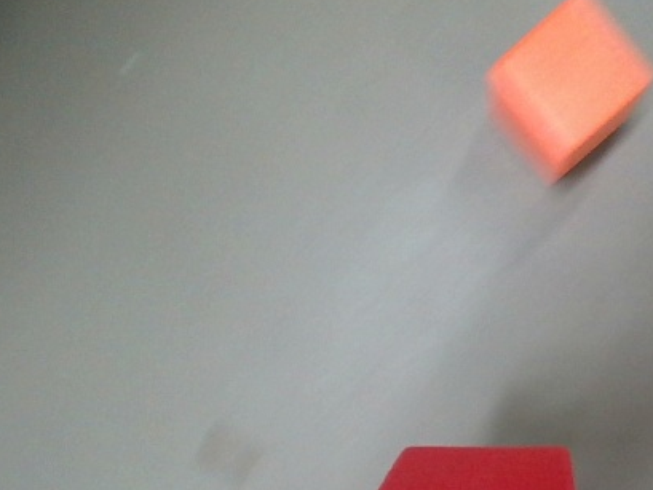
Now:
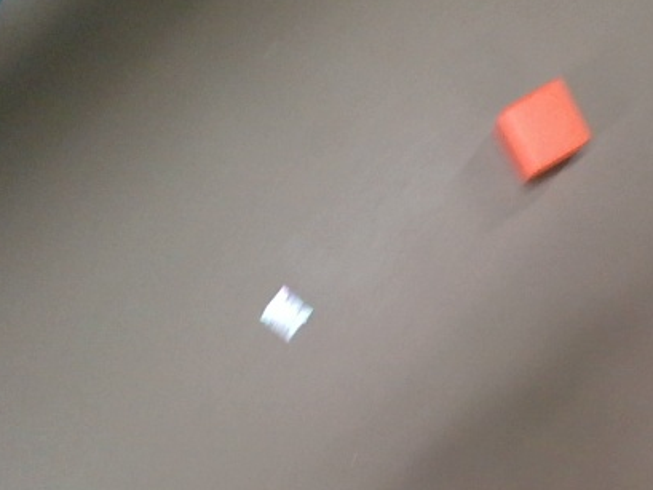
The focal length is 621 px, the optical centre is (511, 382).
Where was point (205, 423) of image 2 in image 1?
out of view
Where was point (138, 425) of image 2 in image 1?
out of view
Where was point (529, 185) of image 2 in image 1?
[564, 183]
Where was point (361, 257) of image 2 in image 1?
[324, 349]
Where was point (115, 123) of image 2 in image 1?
out of view
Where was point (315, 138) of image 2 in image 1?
[219, 181]
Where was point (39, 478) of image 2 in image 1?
out of view
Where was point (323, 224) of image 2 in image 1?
[256, 309]
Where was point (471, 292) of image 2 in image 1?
[505, 369]
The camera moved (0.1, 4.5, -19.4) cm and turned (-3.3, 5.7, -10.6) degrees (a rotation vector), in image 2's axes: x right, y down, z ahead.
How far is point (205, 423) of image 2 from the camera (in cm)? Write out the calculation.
Match in image 1: out of view, so can't triangulate
Depth by eye: about 50.1 cm
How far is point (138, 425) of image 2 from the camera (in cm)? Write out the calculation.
Match in image 1: out of view, so can't triangulate
Depth by eye: about 49.5 cm
